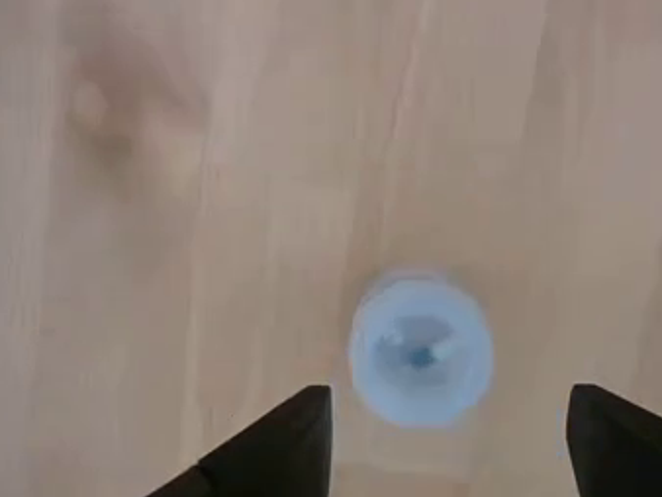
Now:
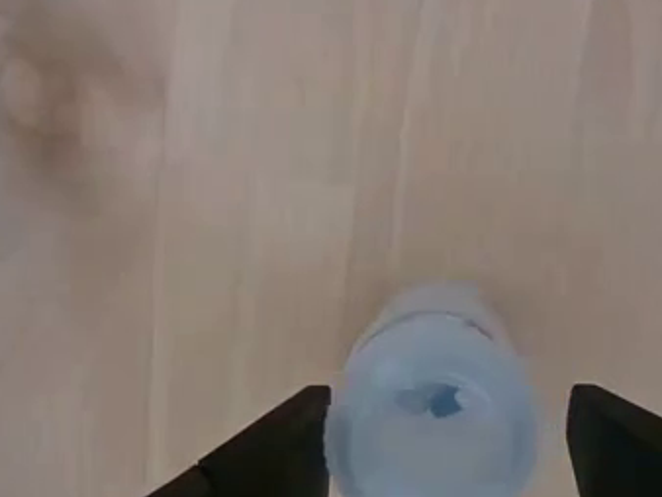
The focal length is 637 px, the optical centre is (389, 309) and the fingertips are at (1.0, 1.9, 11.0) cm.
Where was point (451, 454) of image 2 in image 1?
[426, 393]
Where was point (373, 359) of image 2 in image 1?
[366, 326]
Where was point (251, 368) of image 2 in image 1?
[269, 342]
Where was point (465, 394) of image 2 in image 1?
[437, 349]
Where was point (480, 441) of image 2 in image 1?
[447, 383]
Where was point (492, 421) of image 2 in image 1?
[458, 371]
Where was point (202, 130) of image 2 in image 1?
[236, 144]
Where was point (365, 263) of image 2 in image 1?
[360, 252]
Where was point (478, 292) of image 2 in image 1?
[448, 276]
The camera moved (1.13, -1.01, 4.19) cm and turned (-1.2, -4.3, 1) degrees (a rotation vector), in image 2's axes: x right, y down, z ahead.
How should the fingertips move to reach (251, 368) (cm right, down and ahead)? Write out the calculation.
Match in image 1: (269, 342)
Lens distortion: small
Corrected for the turn = (269, 342) rotated by (1.2, 4.3, -1) degrees = (318, 330)
Disparity in x = 318 - 251 = 67 px
Pixels from centre = 318 - 389 = -71 px
Depth = (focal length * move right - pixels from centre * move ahead) / disparity = (637 * 1.13 - (-71) * 4.19) / 67 = (719.81 - (-297.49)) / 67 = 1017.3 / 67 = 15.2 cm
Right of the camera = (x - centre x) * depth / focal length = (251 - 389) * 15.2 / 637 = -3.3 cm
Down from the camera = (y - centre y) * depth / focal length = (368 - 309) * 15.2 / 637 = 1.4 cm
From the fingertips = (right, down, depth) - fingertips = (-3.3, 1.4, 15.2) - (1.0, 1.9, 11.0) = (-4.3, -0.5, 4.2) cm
Between the fingers? no
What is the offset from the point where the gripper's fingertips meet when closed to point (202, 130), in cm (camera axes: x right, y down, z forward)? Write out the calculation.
Match in image 1: (236, 144)
Lens distortion: small
Corrected for the turn = (236, 144) rotated by (1.2, 4.3, -1) degrees = (282, 135)
Disparity in x = 282 - 202 = 80 px
Pixels from centre = 282 - 389 = -107 px
Depth = (focal length * move right - pixels from centre * move ahead) / disparity = (637 * 1.13 - (-107) * 4.19) / 80 = (719.81 - (-448.33)) / 80 = 1168.14 / 80 = 14.6 cm
Right of the camera = (x - centre x) * depth / focal length = (202 - 389) * 14.6 / 637 = -4.3 cm
Down from the camera = (y - centre y) * depth / focal length = (130 - 309) * 14.6 / 637 = -4.1 cm
From the fingertips = (right, down, depth) - fingertips = (-4.3, -4.1, 14.6) - (1.0, 1.9, 11.0) = (-5.3, -6.0, 3.6) cm
Between the fingers? no
